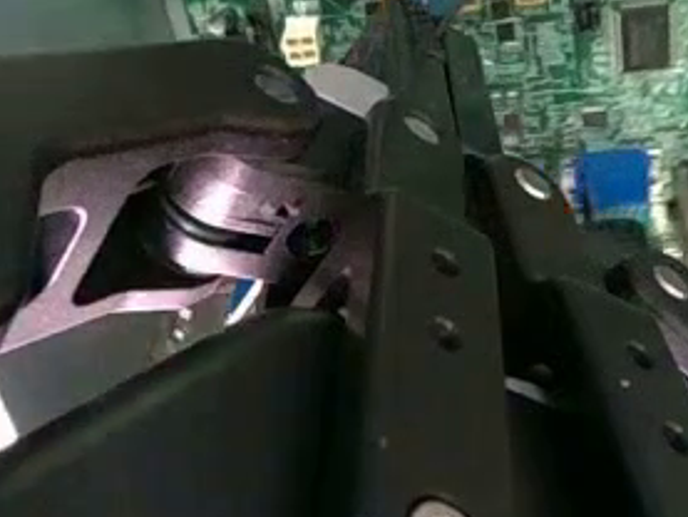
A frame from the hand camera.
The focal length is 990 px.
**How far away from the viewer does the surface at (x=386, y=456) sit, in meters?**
Approximately 0.072 m.

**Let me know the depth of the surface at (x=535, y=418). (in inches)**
Close to 3.8 in.

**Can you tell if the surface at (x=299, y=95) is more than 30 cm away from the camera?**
no

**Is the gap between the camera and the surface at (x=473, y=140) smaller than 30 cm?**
yes

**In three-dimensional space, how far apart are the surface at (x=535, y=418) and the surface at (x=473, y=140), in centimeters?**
I'd say 5.3 cm.

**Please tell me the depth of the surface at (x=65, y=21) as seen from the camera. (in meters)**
Around 0.226 m.

